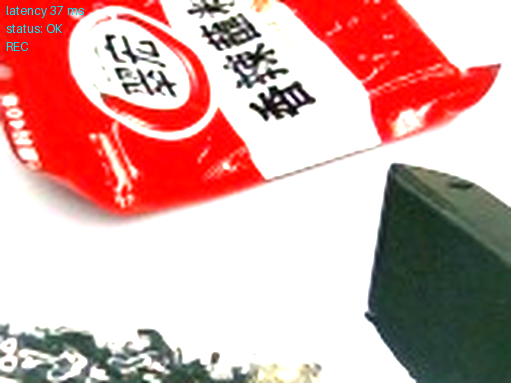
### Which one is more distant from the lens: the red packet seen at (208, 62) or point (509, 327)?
The red packet seen at (208, 62).

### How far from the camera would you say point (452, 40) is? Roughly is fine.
~382mm.

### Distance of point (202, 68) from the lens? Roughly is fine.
~335mm.

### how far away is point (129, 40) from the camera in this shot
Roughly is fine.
~336mm.

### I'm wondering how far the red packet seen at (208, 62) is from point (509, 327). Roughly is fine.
~269mm.

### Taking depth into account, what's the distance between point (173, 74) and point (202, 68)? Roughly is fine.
~15mm.

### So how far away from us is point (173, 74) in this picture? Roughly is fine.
~330mm.

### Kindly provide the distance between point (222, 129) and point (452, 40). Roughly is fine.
~141mm.

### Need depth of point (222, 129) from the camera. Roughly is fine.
~312mm.

